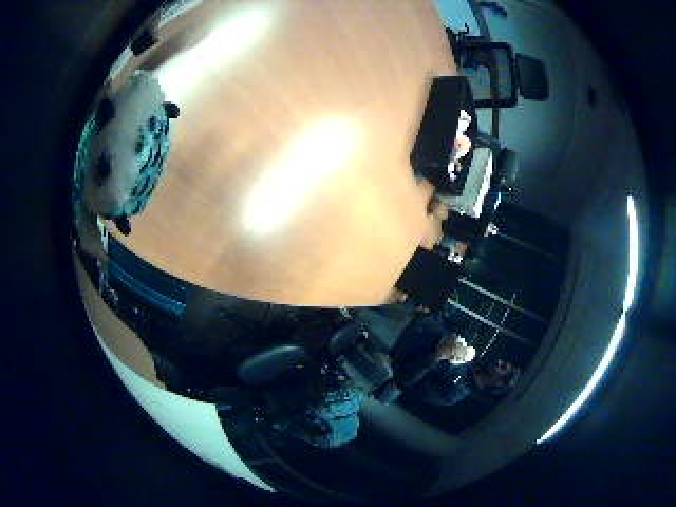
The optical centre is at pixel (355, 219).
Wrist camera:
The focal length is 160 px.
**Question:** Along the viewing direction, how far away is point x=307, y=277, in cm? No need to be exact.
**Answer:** 38 cm or so.

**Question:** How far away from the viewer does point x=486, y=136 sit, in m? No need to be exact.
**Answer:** 1.25 m or so.

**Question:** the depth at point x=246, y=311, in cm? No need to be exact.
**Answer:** Roughly 104 cm.

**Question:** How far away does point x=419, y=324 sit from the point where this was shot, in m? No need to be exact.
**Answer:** 0.76 m, roughly.

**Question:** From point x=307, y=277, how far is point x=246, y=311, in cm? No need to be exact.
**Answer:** The distance is about 125 cm.

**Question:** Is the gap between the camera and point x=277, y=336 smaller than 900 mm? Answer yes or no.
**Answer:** No

